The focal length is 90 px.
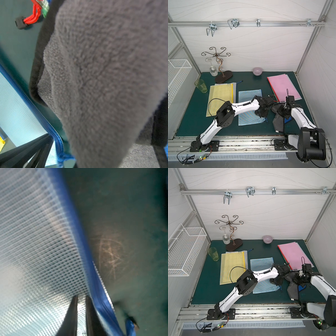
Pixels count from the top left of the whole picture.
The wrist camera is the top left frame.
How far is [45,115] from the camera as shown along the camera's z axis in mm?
186

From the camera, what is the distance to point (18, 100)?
0.661ft

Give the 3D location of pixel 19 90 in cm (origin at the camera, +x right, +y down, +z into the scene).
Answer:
(-12.0, 1.2, 18.2)

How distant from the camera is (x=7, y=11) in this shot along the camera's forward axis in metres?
0.140

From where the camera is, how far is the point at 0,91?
221 millimetres

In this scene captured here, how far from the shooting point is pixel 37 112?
18.7cm

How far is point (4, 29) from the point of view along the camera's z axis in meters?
0.155

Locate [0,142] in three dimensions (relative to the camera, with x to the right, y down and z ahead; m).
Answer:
(-0.304, 0.199, 0.363)

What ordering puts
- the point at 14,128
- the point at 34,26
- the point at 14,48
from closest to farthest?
the point at 34,26 → the point at 14,48 → the point at 14,128

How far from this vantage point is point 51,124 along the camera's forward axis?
0.187 meters

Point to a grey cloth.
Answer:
(107,72)

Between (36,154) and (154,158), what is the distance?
0.176 meters

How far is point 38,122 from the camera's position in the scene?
0.652 ft

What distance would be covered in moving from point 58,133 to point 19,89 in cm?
10.7

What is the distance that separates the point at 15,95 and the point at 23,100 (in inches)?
1.27

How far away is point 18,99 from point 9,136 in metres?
0.186

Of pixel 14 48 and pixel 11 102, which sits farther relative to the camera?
pixel 11 102

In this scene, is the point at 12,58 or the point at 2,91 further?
the point at 2,91
